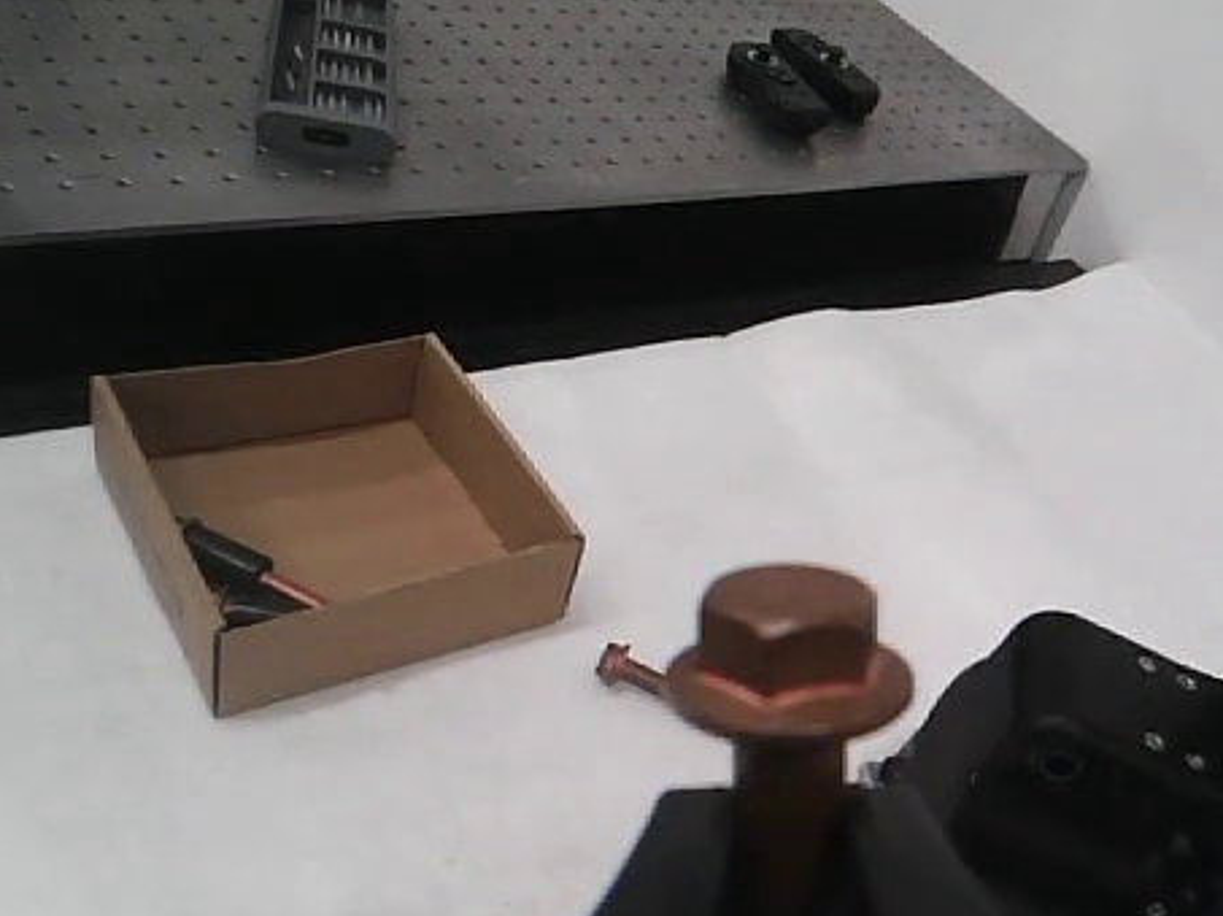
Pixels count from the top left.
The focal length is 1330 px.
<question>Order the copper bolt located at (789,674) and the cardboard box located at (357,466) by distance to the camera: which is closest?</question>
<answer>the copper bolt</answer>
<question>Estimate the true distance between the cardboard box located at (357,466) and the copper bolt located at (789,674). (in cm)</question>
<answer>55.6 centimetres</answer>
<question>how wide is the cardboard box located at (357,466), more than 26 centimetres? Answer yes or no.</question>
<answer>no</answer>
